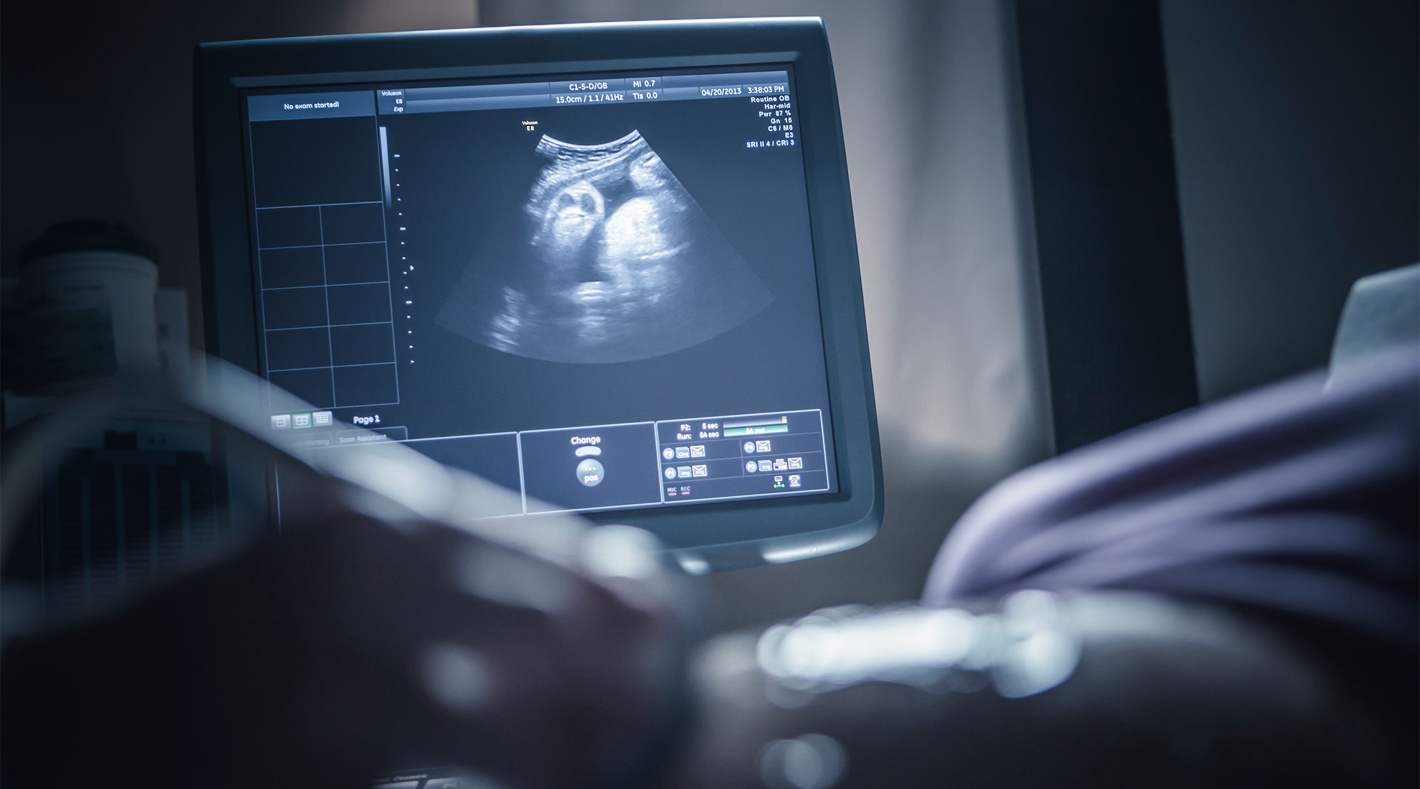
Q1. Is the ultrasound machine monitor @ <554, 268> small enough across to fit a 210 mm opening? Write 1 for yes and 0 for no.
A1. 0

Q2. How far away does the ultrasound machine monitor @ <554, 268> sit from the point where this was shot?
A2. 0.616 m

